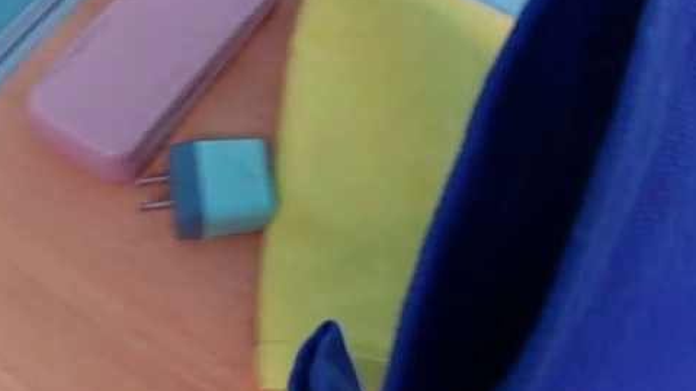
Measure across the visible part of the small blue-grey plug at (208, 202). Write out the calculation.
Real span ≈ 4.6 cm
Edge pixels: (201, 139), (212, 237)
Apparent span = sqrt((212 - 201)^2 + (237 - 139)^2) = 99 px
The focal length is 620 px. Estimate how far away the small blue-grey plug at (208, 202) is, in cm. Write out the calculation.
Depth = focal length * real span / apparent span = 620 * 4.6 / 99 = 28.8 cm
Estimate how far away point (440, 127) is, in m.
0.32
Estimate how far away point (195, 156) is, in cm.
27.4
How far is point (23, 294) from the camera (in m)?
0.25
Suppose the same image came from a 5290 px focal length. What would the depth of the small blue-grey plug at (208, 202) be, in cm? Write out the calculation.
Depth = focal length * real span / apparent span = 5290 * 4.6 / 99 = 245.8 cm
